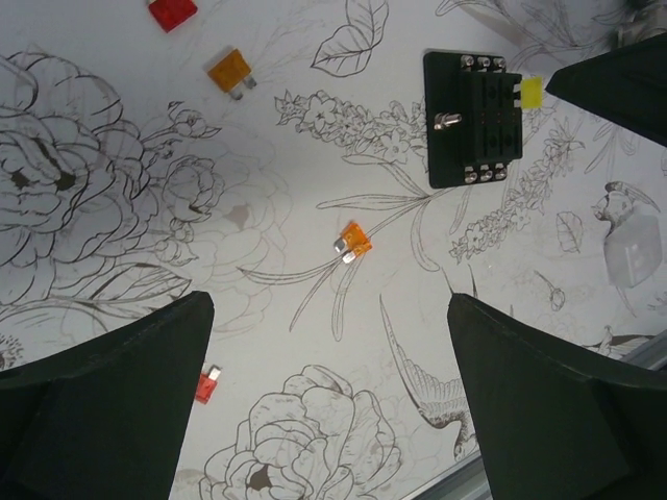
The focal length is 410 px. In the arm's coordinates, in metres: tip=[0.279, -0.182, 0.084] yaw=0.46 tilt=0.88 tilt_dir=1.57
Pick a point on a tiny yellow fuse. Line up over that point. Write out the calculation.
Tiny yellow fuse: at (230, 72)
Where the gripper would land: (251, 269)
Gap right in the picture ≈ -0.009 m
Gap up in the picture ≈ 0.099 m
Picture right, in the arm's axes = (cos(yaw), sin(yaw)) = (cos(0.46), sin(0.46)) = (0.896, 0.444)
Picture up, in the arm's axes = (-sin(yaw), cos(yaw)) = (-0.444, 0.896)
Move = gap right × picture right + gap up × picture up = -0.009 × (0.896, 0.444) + 0.099 × (-0.444, 0.896) = (-0.052, 0.085) m
Goal = tip + move = (0.279, -0.182) + (-0.052, 0.085) = (0.227, -0.097) m
Length of the move = √((-0.052)² + 0.085²) = 0.100 m
Lined up before moving (within 0.02 m)? 0.100 ≥ 0.02, so no
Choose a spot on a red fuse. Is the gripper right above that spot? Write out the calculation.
Red fuse: at (172, 15)
Where the gripper would land: (251, 269)
Gap right in the picture ≈ -0.035 m
Gap up in the picture ≈ 0.121 m
Picture right, in the arm's axes = (cos(yaw), sin(yaw)) = (cos(0.46), sin(0.46)) = (0.896, 0.444)
Picture up, in the arm's axes = (-sin(yaw), cos(yaw)) = (-0.444, 0.896)
Move = gap right × picture right + gap up × picture up = -0.035 × (0.896, 0.444) + 0.121 × (-0.444, 0.896) = (-0.085, 0.093) m
Goal = tip + move = (0.279, -0.182) + (-0.085, 0.093) = (0.194, -0.089) m
Length of the move = √((-0.085)² + 0.093²) = 0.126 m
Lined up (within 0.02 m)? 0.126 ≥ 0.02, so no
